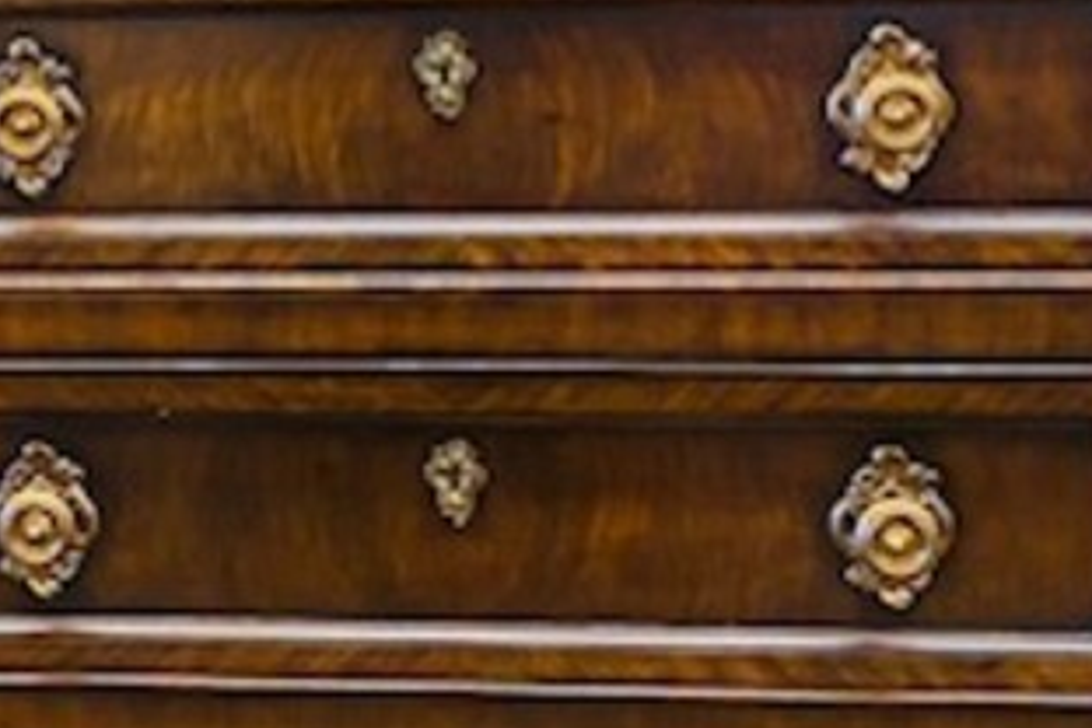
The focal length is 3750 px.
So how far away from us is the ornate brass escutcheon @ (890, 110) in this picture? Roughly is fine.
about 77 in
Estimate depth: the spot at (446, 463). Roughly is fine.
about 79 in
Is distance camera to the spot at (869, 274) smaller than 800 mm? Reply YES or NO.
NO
